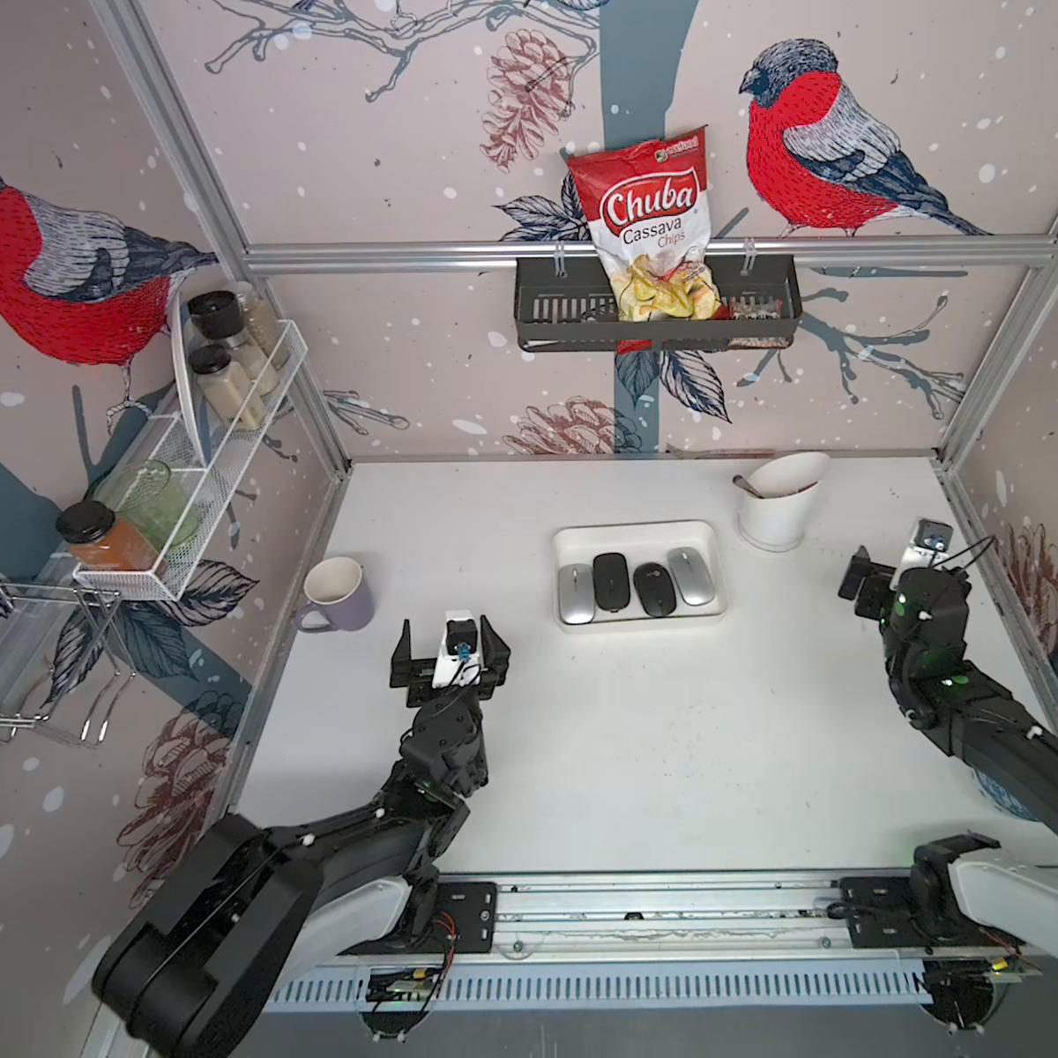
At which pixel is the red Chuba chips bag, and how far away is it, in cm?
(659, 269), 86.7 cm
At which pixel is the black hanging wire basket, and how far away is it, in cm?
(563, 304), 95.0 cm
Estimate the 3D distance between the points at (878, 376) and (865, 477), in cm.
18.6
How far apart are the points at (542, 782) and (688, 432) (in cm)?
69.0
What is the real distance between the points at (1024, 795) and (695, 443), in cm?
79.0
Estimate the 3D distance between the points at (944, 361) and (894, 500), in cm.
26.6
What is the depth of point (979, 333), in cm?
110.6
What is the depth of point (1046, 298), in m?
0.99
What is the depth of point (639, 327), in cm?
88.2
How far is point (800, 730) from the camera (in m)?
0.89
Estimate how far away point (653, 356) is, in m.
1.13
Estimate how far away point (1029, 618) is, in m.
1.05
